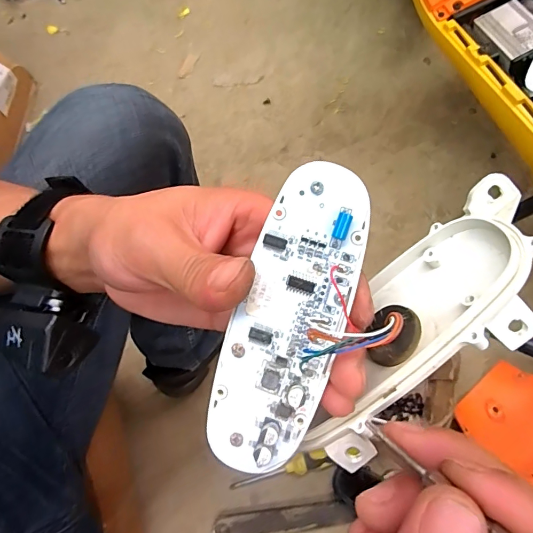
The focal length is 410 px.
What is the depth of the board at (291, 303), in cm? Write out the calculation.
Edge pixels: (338, 164), (237, 471)
Actual size: about 12.0 cm
Size in pixels = sqrt((338 - 237)^2 + (471 - 164)^2) = 323 px
Depth = focal length * actual size / size in pixels = 410 * 12.0 / 323 = 15.2 cm
